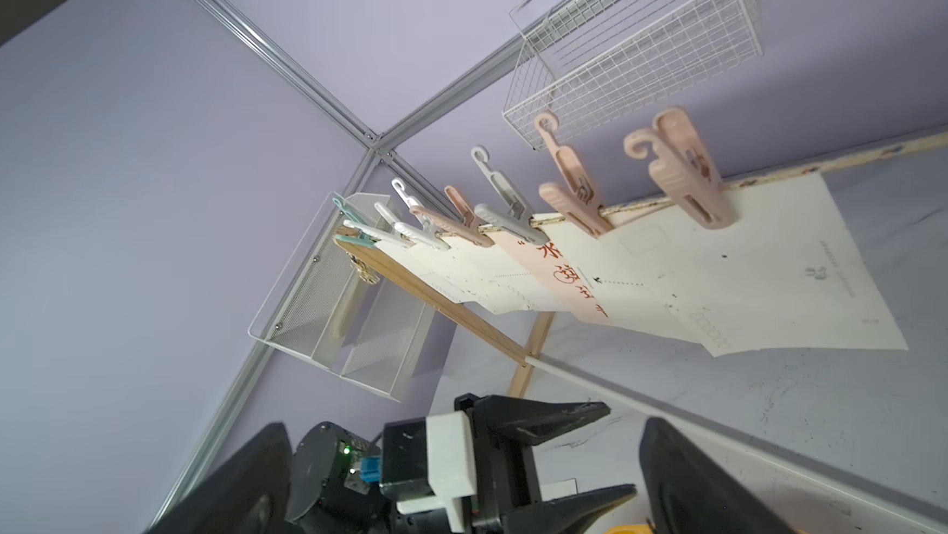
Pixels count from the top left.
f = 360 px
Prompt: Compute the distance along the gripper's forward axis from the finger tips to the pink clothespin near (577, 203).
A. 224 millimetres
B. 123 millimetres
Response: B

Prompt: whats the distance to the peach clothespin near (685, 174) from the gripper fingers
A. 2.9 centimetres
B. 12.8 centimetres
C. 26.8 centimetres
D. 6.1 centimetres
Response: B

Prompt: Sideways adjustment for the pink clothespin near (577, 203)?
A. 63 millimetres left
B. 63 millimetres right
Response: B

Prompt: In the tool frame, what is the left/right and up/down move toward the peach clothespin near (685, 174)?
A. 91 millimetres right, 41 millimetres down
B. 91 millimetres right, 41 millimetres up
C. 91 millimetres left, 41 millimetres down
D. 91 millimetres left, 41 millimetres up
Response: B

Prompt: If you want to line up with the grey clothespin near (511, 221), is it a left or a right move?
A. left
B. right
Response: B

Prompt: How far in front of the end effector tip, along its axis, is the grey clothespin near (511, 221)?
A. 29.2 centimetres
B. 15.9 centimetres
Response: B

